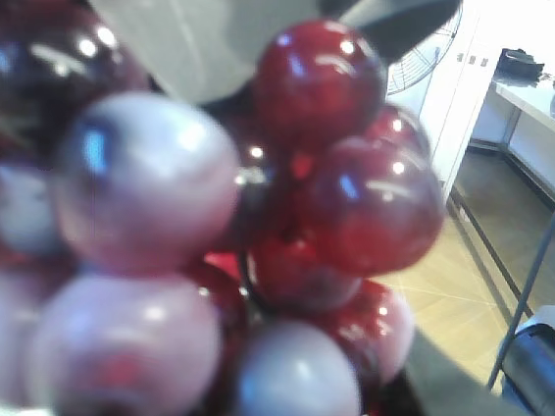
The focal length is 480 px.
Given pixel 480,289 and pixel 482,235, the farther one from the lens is pixel 482,235.
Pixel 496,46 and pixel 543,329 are 2.09 m apart.
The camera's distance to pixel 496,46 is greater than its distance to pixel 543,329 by 1.76 m.
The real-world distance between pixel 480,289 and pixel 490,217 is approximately 0.72 m.
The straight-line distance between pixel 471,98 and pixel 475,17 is 0.36 m.
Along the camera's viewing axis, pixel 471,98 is 2.24 m out.
